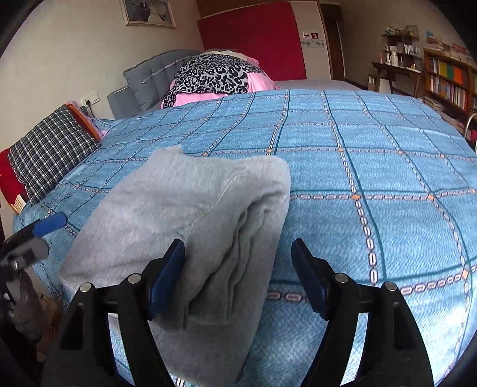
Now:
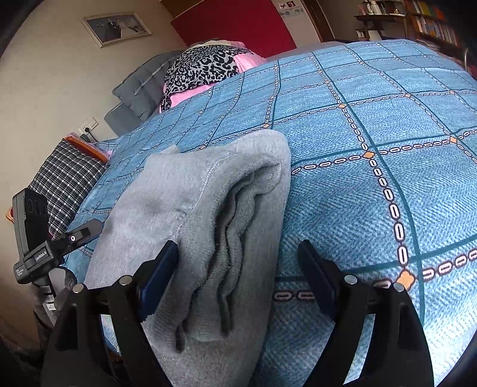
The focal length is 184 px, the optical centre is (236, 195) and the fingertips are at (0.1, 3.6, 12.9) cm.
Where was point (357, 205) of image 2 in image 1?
[341, 234]
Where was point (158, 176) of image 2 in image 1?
[166, 172]
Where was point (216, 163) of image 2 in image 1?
[236, 178]
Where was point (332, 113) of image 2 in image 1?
[330, 154]
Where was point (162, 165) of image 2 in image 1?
[171, 163]
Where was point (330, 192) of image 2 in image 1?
[320, 220]
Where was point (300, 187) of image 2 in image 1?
[295, 212]
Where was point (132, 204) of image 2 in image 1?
[138, 192]
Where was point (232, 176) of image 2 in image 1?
[251, 193]
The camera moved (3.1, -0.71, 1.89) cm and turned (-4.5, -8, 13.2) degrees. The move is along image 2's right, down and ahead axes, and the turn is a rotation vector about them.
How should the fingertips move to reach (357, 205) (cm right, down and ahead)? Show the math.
In image 1: (341, 234)
Lens distortion: significant, but it mostly cancels in the depth
With the camera's turn undone = (341, 234) rotated by (4.5, 8, -13.2) degrees = (382, 192)
Parallax in x = 382 - 357 = 25 px
Pixels from centre = 382 - 236 = 146 px
Depth = (focal length * move right - pixels from centre * move ahead) / parallax = (184 * 3.1 - 146 * 1.89) / 25 = (570.4 - 275.94) / 25 = 294.46 / 25 = 11.8 cm
Right of the camera ≈ 9.3 cm
Down from the camera ≈ 0.8 cm
Offset = (right, down, depth) - fingertips = (9.3, 0.8, 11.8) - (0.1, 3.6, 12.9) = (9.2, -2.8, -1.1) cm
Would the fingertips close on that exact spot? no
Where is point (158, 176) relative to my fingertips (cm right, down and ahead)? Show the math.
In image 1: (166, 172)
Lens distortion: small
With the camera's turn undone = (166, 172) rotated by (4.5, 8, -13.2) degrees = (189, 172)
Parallax in x = 189 - 158 = 31 px
Pixels from centre = 189 - 236 = -47 px
Depth = (focal length * move right - pixels from centre * move ahead) / parallax = (184 * 3.1 - (-47) * 1.89) / 31 = (570.4 - (-88.83)) / 31 = 659.23 / 31 = 21.3 cm
Right of the camera ≈ -9.7 cm
Down from the camera ≈ -2.2 cm
Offset = (right, down, depth) - fingertips = (-9.7, -2.2, 21.3) - (0.1, 3.6, 12.9) = (-9.8, -5.8, 8.4) cm
Would the fingertips close on that exact spot? no
